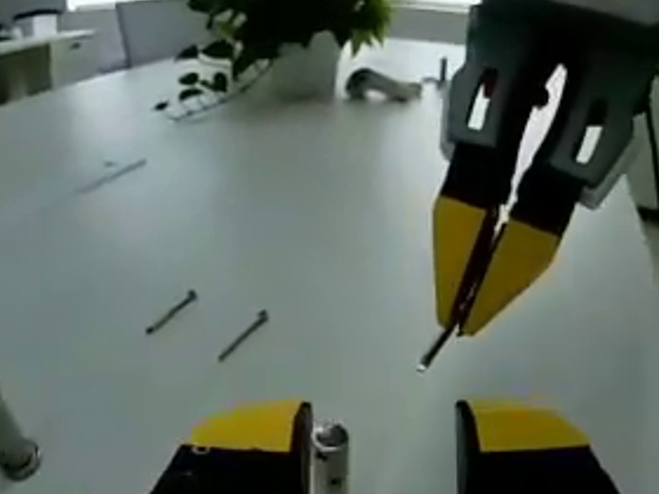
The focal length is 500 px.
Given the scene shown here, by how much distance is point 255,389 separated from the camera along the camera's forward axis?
269 millimetres

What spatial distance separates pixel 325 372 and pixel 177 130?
0.531 metres

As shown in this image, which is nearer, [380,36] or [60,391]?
[60,391]

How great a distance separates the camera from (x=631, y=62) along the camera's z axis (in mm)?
154

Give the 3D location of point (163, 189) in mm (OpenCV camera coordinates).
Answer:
(-178, -58, 510)

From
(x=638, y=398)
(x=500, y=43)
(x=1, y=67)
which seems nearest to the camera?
(x=500, y=43)

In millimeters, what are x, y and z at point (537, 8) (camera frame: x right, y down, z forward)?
(78, -89, 160)

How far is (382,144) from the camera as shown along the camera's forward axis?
0.653 m

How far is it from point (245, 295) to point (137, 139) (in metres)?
0.420

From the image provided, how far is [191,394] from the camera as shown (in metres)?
0.264

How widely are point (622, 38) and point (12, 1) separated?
5356mm

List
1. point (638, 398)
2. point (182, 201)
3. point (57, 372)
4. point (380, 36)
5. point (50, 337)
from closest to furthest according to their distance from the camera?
point (638, 398) → point (57, 372) → point (50, 337) → point (182, 201) → point (380, 36)

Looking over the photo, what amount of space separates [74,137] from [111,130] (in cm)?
6.2

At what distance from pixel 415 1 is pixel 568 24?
243.6cm

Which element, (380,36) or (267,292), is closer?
(267,292)

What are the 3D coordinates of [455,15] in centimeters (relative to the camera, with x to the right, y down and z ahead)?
(61.5, -114.1, 221.5)

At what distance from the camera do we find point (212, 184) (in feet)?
1.712

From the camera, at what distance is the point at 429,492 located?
208mm

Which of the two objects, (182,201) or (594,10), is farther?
(182,201)

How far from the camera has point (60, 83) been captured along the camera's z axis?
8.876 ft

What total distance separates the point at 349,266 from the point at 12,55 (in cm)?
355.0

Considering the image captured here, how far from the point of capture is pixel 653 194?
2.097m

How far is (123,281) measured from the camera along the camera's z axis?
358mm
